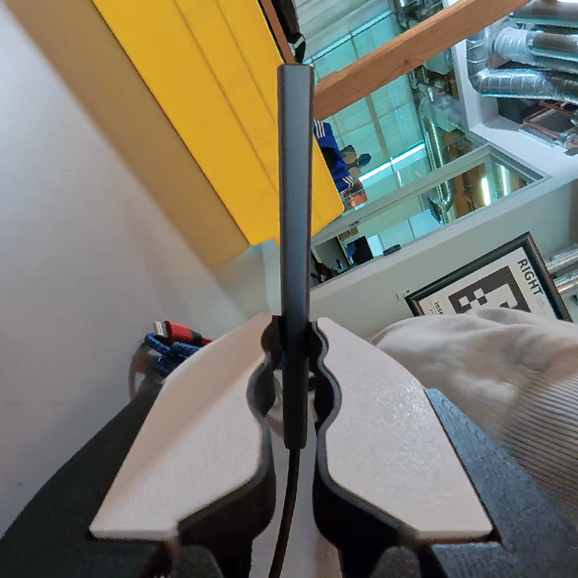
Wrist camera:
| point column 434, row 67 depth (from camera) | 522 cm |
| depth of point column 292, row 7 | 151 cm |
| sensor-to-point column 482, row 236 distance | 313 cm |
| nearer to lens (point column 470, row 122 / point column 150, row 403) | Point column 150, row 403 |
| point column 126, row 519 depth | 6 cm |
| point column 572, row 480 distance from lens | 19 cm |
